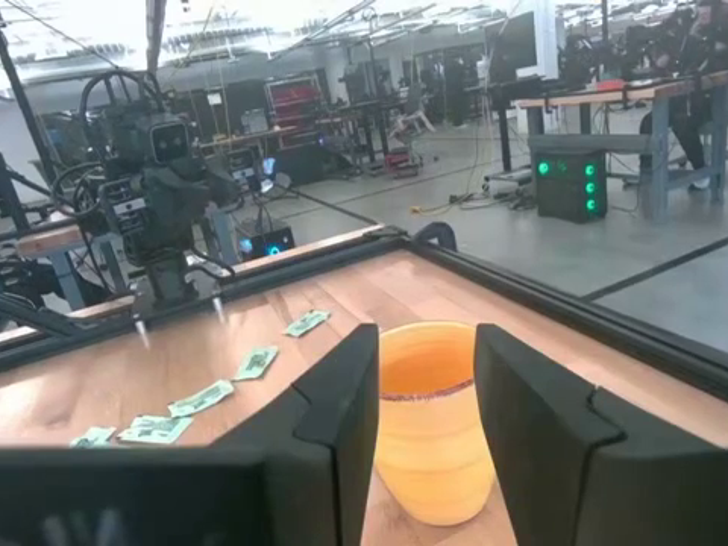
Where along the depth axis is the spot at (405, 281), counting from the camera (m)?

Depth: 0.692 m.

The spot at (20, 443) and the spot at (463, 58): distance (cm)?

About 501.1 cm apart.

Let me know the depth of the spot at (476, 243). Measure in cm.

342.9 cm from the camera.

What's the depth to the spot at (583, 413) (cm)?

Approximately 6.5 cm.

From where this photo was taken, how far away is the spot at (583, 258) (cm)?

Depth: 287.8 cm.

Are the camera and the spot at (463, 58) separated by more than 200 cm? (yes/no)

Yes

